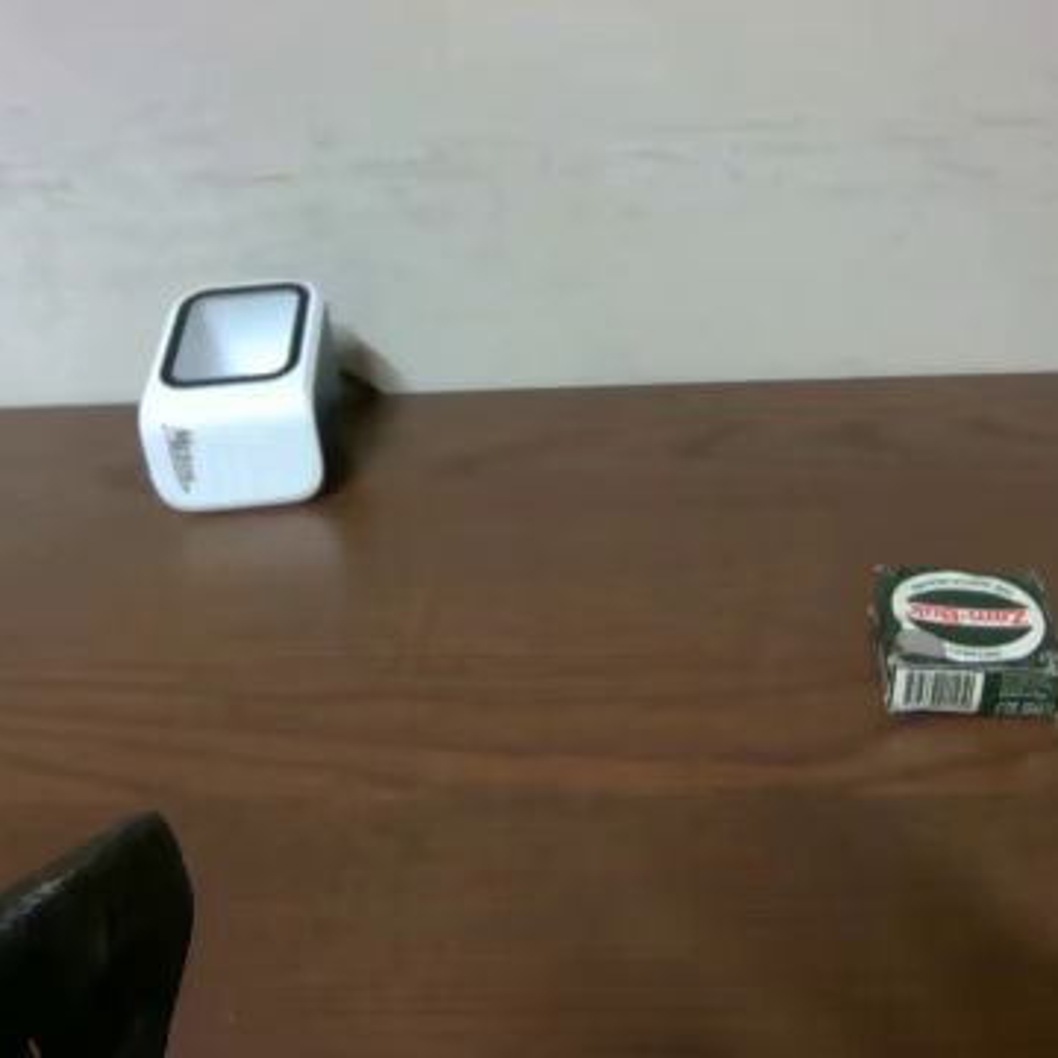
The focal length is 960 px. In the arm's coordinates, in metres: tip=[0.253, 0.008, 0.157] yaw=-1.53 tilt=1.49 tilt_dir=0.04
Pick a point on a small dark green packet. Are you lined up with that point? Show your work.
Small dark green packet: at (968, 648)
Spot straight below the gripper: below the picture
Offset right in the picture ≈ 0.111 m
Offset up in the picture ≈ 0.212 m
Picture right, in the arm's axes = (cos(yaw), sin(yaw)) = (cos(-1.53), sin(-1.53)) = (0.041, -0.999)
Picture up, in the arm's axes = (-sin(yaw), cos(yaw)) = (0.999, 0.041)
Move = offset right × picture right + offset up × picture up = 0.111 × (0.041, -0.999) + 0.212 × (0.999, 0.041) = (0.216, -0.102) m
Goal = tip + move = (0.253, 0.008) + (0.216, -0.102) = (0.469, -0.094) m
Length of the move = √(0.216² + (-0.102)²) = 0.239 m
Lined up (within 0.02 m)? 0.239 ≥ 0.02, so no
